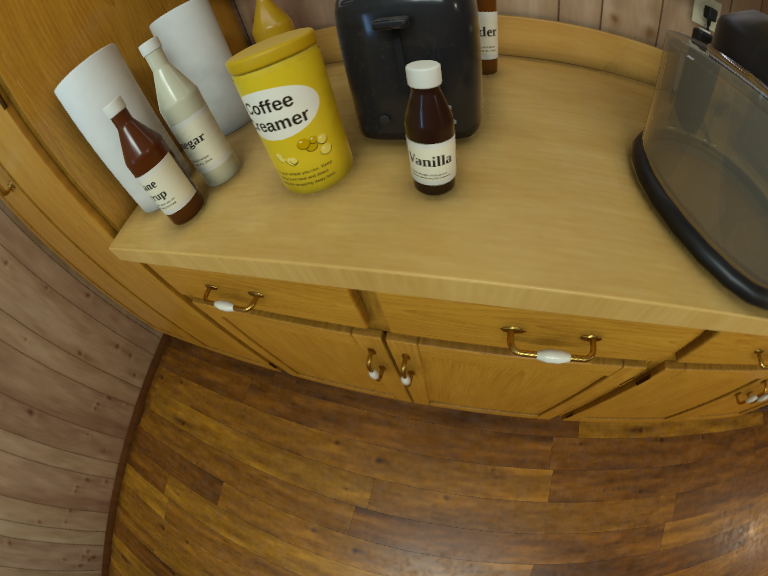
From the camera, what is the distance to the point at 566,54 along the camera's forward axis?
1.502ft

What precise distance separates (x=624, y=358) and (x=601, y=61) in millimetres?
629

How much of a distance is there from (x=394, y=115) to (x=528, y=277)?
23.7 cm

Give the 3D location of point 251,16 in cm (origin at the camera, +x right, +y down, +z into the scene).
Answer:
(-34.2, -70.1, 52.6)

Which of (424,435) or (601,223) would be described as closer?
(601,223)

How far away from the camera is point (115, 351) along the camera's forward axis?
106.9 cm

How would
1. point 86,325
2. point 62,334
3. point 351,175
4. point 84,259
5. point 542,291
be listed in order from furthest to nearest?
point 86,325
point 62,334
point 84,259
point 351,175
point 542,291

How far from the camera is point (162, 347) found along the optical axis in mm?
1362

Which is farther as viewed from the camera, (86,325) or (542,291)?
(86,325)

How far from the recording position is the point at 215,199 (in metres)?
0.375

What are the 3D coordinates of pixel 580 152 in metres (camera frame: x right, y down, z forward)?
(0.244, -0.168, 0.304)

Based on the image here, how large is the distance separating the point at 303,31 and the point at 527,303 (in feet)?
1.046

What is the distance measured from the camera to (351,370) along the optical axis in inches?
29.96

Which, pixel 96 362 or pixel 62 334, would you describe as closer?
pixel 62 334

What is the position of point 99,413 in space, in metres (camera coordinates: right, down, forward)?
(-1.362, 0.601, 0.942)

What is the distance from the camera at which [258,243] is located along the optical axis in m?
0.306

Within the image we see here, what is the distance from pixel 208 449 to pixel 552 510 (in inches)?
54.11

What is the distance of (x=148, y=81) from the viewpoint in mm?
384

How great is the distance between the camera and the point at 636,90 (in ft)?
1.307

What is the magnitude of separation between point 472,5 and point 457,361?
0.517m

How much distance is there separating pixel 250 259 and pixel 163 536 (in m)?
1.575

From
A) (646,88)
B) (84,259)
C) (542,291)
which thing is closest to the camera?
(542,291)

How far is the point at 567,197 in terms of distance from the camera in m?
0.268
